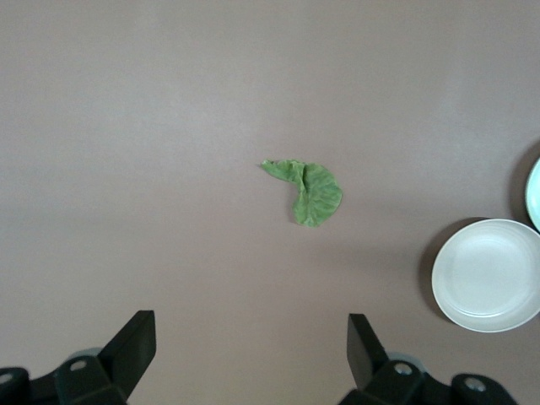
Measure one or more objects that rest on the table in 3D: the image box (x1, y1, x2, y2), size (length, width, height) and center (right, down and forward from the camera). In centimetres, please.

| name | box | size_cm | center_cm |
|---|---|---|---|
| green leaf | [262, 159, 343, 227] | [14.0, 9.1, 1.6] | [6.1, -3.1, 55.6] |

